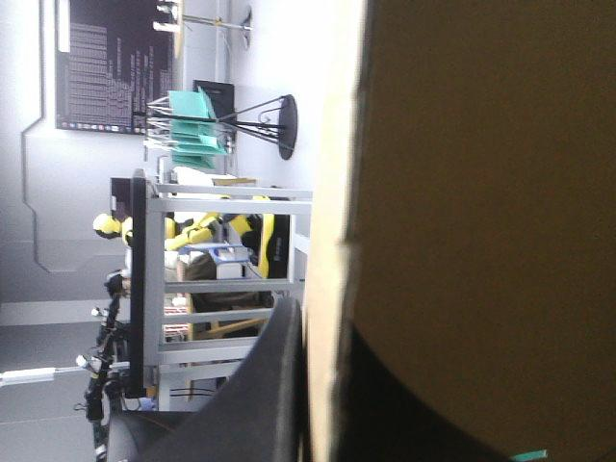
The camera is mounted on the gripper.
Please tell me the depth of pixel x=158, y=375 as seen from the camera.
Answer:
Close to 6.3 feet.
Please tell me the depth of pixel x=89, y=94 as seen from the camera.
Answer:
Close to 18.6 feet.
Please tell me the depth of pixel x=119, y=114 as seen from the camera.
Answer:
Close to 18.9 feet.
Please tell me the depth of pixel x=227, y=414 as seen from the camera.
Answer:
Close to 0.2 feet.
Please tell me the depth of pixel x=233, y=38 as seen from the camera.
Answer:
Close to 19.8 feet.
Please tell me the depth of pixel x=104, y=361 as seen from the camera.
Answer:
Close to 6.8 feet.
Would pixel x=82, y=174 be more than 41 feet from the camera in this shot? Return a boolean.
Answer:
false
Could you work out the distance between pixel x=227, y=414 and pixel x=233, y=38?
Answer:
Straight line: 21.0 feet.
